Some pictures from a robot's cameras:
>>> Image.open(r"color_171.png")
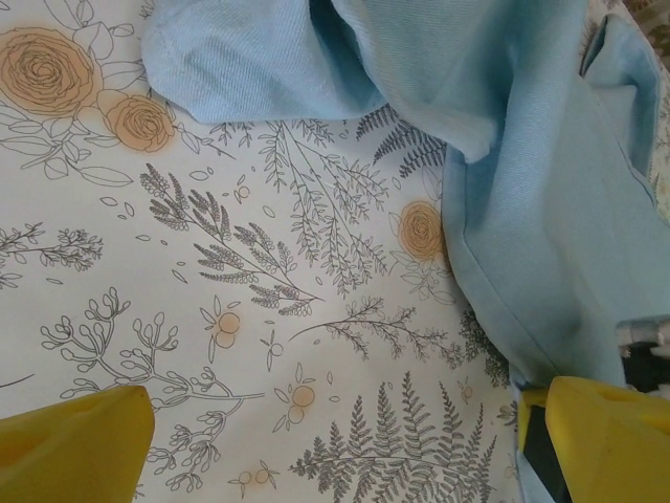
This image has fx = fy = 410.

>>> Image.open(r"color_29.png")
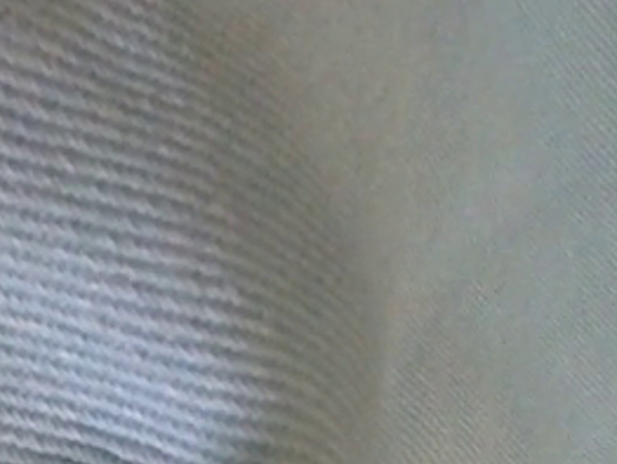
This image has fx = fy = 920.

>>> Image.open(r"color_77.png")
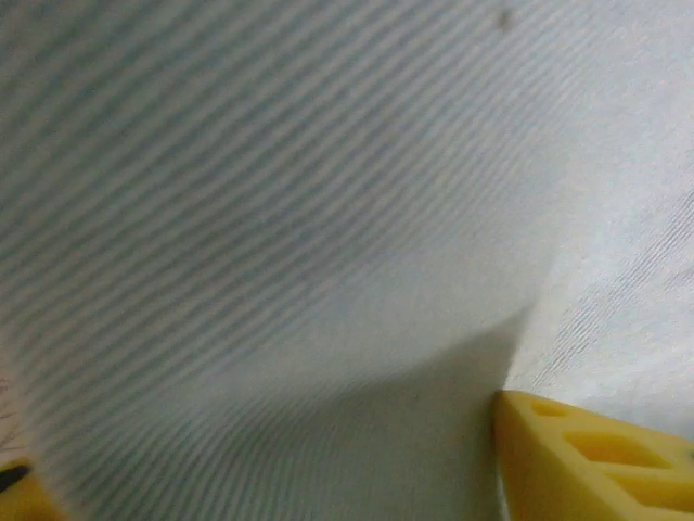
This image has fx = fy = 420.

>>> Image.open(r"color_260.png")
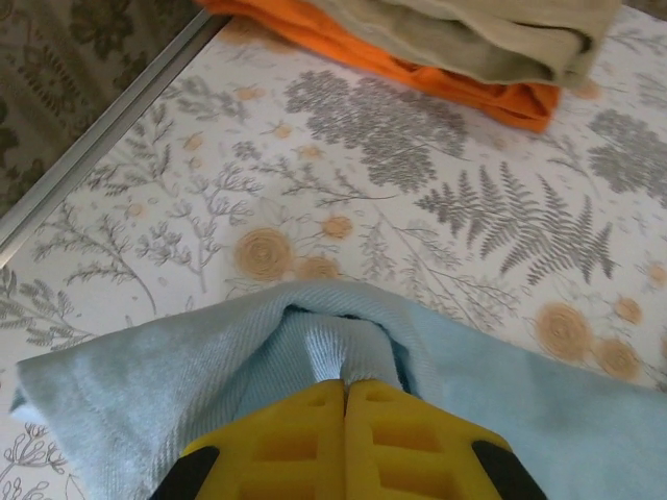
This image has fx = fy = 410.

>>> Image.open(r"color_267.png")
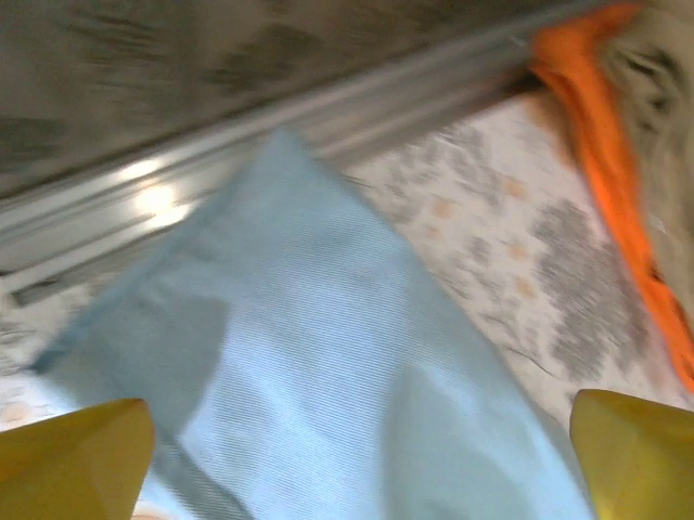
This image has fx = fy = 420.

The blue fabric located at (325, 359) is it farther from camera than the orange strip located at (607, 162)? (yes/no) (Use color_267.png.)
No.
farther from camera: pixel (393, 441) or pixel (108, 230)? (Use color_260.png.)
Pixel (108, 230).
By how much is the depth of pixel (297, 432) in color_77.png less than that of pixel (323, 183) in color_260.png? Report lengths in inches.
9.0 inches.
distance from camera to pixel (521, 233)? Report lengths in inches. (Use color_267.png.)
About 12.4 inches.
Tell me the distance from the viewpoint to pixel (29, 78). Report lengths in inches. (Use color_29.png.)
About 3.1 inches.
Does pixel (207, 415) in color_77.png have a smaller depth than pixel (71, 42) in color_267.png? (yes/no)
Yes.
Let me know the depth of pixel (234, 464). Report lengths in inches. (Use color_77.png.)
About 3.0 inches.
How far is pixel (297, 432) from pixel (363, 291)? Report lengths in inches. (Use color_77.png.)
About 1.2 inches.
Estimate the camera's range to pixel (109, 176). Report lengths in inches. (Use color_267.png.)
About 9.2 inches.
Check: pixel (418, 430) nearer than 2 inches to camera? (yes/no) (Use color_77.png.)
No.
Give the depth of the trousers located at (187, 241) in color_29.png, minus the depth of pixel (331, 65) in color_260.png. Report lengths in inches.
-10.8 inches.
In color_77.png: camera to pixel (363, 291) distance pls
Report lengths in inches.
About 2.9 inches.
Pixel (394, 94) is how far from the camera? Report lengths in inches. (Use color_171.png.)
About 7.5 inches.
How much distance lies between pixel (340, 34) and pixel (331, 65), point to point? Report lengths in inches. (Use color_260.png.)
About 1.2 inches.
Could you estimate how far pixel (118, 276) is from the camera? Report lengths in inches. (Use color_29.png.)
About 3.0 inches.
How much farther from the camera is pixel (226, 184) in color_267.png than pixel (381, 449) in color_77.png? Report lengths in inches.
6.3 inches.
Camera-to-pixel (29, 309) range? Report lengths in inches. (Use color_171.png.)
About 6.5 inches.
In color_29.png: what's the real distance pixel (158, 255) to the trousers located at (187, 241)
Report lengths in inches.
About 0.1 inches.
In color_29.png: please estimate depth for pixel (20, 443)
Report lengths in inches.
About 2.8 inches.
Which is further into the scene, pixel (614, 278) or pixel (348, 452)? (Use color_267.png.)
Pixel (614, 278).
